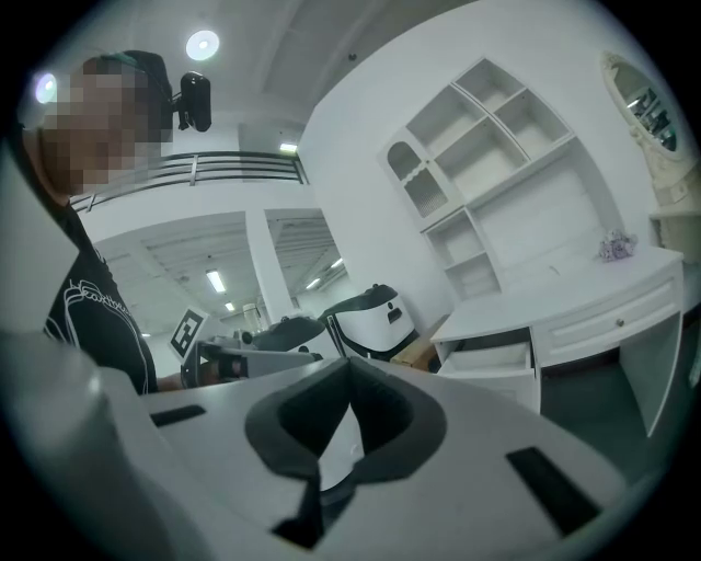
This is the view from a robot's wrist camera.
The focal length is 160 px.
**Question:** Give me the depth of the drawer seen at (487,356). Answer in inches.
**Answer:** It's roughly 20.4 inches from the lens.

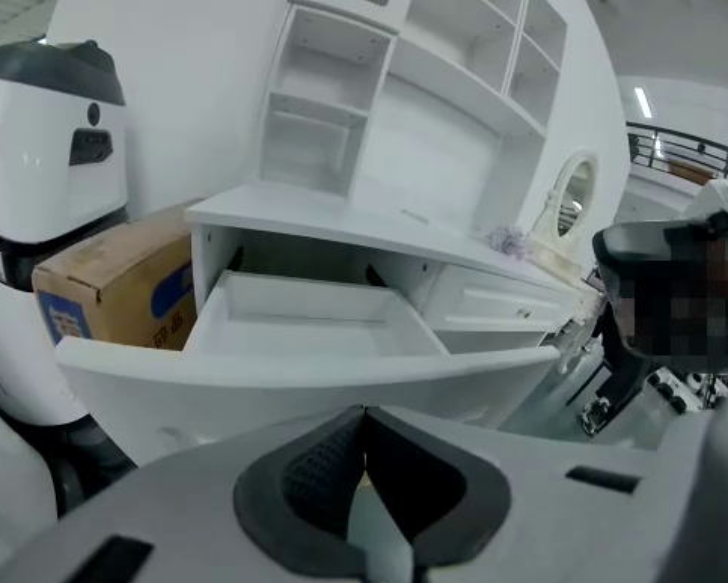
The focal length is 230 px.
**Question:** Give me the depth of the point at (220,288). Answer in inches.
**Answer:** It's roughly 12.1 inches from the lens.

